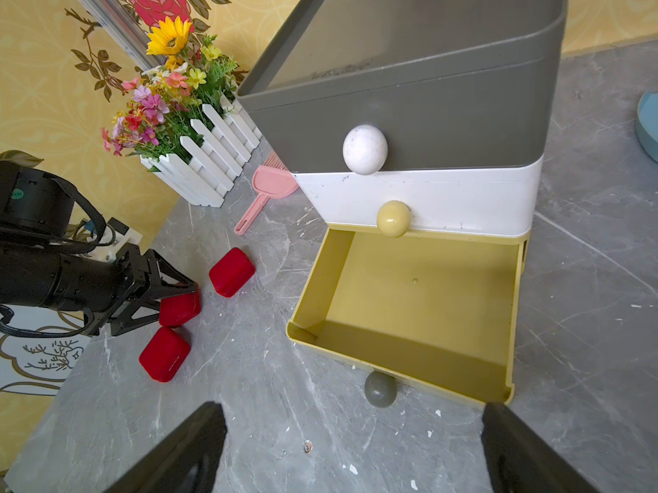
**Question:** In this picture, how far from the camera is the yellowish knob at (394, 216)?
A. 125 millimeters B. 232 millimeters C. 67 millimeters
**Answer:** B

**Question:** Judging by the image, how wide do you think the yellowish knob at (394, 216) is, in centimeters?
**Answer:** 2.7 centimeters

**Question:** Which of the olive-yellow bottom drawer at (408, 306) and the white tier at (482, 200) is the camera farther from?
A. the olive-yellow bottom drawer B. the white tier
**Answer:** A

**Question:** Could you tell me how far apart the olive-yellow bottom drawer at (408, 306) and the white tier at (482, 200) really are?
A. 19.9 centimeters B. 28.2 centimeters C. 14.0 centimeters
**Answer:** C

